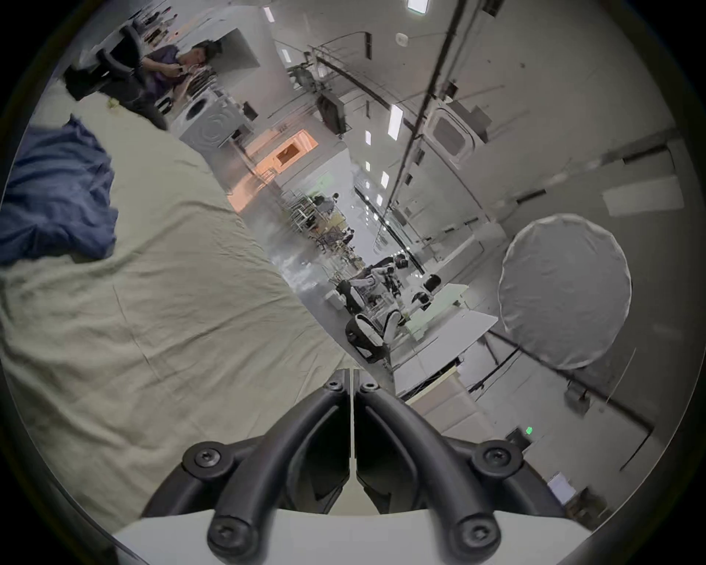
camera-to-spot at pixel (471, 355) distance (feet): 8
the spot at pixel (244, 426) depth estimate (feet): 1
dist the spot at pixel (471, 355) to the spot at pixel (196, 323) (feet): 10
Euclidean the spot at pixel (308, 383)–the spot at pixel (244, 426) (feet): 1
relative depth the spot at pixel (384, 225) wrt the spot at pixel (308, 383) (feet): 20
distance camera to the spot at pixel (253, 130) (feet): 7
